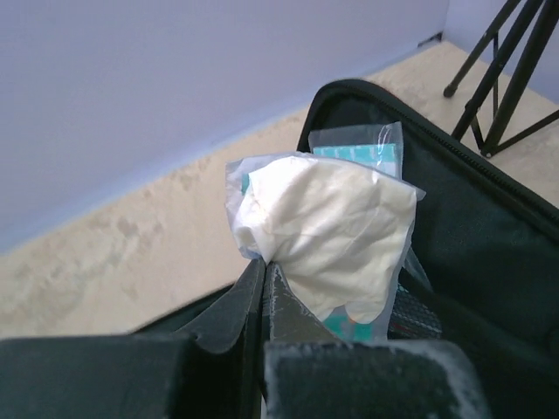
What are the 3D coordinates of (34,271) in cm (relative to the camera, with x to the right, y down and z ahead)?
(-39.7, 9.3, 53.2)

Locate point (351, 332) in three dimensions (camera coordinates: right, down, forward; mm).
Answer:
(32, 58, 164)

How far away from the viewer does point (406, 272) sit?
0.638 feet

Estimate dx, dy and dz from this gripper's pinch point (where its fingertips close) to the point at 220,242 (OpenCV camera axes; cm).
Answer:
(-8.7, 2.0, 35.4)

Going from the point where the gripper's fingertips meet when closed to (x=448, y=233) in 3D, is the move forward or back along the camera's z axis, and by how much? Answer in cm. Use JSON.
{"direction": "forward", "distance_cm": 3.3}

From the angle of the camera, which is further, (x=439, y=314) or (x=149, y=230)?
(x=149, y=230)

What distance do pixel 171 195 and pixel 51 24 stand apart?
27.5 cm

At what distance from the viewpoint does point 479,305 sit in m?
0.171

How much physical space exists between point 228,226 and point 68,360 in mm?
489

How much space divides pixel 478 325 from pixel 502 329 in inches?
0.42

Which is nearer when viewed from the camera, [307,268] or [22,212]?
[307,268]

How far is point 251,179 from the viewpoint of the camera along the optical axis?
0.138 m

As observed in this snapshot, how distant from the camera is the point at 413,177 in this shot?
197 millimetres

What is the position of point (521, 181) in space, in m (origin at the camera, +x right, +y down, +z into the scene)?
(0.334, -0.044, 0.474)

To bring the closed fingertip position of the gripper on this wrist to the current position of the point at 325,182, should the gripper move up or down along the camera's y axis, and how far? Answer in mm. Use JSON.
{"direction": "up", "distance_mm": 37}

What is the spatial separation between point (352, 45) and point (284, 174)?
59.0 cm

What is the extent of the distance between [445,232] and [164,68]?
48.5 centimetres

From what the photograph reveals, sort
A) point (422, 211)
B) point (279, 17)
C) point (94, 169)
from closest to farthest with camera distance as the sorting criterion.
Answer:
point (422, 211) → point (279, 17) → point (94, 169)

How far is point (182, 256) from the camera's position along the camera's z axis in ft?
1.643

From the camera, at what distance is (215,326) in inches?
3.18

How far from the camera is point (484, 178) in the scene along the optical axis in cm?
16.4

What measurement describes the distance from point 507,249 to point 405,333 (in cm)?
7.6

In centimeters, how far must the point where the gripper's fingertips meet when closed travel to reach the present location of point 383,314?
6.6

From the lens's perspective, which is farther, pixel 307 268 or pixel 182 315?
pixel 182 315

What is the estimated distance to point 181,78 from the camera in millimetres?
534

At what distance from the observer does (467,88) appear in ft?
1.944

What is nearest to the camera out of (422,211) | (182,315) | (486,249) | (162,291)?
(486,249)
